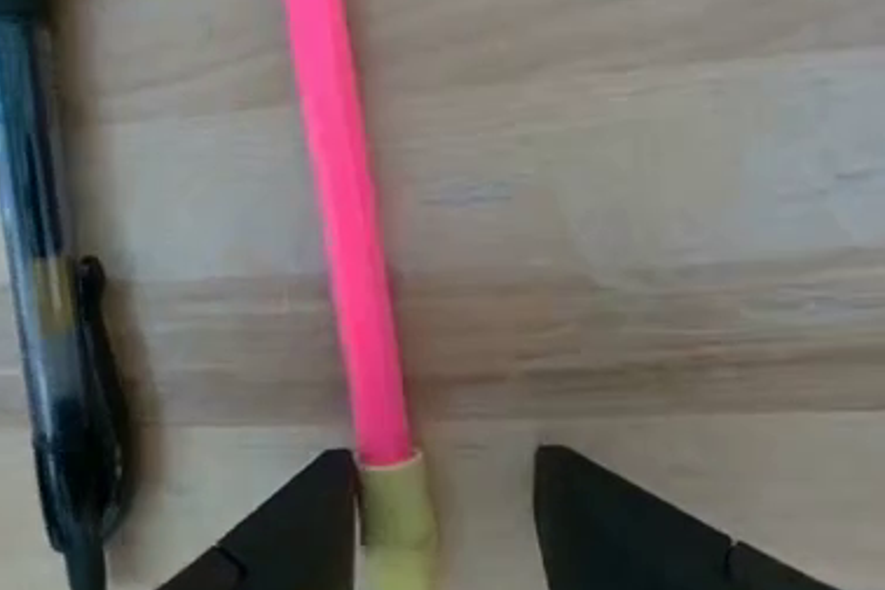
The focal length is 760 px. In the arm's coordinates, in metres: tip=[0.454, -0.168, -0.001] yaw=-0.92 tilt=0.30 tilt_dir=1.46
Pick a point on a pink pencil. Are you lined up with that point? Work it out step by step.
Pink pencil: at (345, 188)
Going straight down, the gripper lands at: (441, 470)
Gap right in the picture ≈ -0.008 m
Gap up in the picture ≈ 0.039 m
Picture right, in the arm's axes = (cos(yaw), sin(yaw)) = (cos(-0.92), sin(-0.92)) = (0.606, -0.796)
Picture up, in the arm's axes = (-sin(yaw), cos(yaw)) = (0.796, 0.606)
Move = gap right × picture right + gap up × picture up = -0.008 × (0.606, -0.796) + 0.039 × (0.796, 0.606) = (0.026, 0.030) m
Goal = tip + move = (0.454, -0.168) + (0.026, 0.030) = (0.480, -0.138) m
Length of the move = √(0.026² + 0.030²) = 0.040 m
Lined up (within 0.02 m)? 0.040 ≥ 0.02, so no
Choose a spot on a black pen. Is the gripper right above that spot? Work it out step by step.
Black pen: at (50, 261)
Going straight down, the gripper lands at: (441, 470)
Gap right in the picture ≈ -0.046 m
Gap up in the picture ≈ 0.031 m
Picture right, in the arm's axes = (cos(yaw), sin(yaw)) = (cos(-0.92), sin(-0.92)) = (0.606, -0.796)
Picture up, in the arm's axes = (-sin(yaw), cos(yaw)) = (0.796, 0.606)
Move = gap right × picture right + gap up × picture up = -0.046 × (0.606, -0.796) + 0.031 × (0.796, 0.606) = (-0.003, 0.055) m
Goal = tip + move = (0.454, -0.168) + (-0.003, 0.055) = (0.451, -0.113) m
Length of the move = √((-0.003)² + 0.055²) = 0.055 m
Lined up (within 0.02 m)? 0.055 ≥ 0.02, so no
